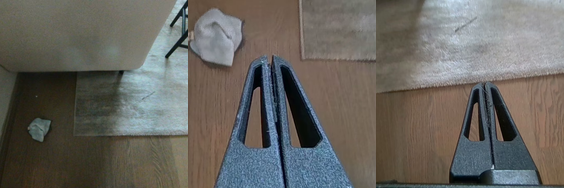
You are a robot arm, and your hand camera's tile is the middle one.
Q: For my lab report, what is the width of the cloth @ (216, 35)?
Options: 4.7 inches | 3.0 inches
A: 4.7 inches
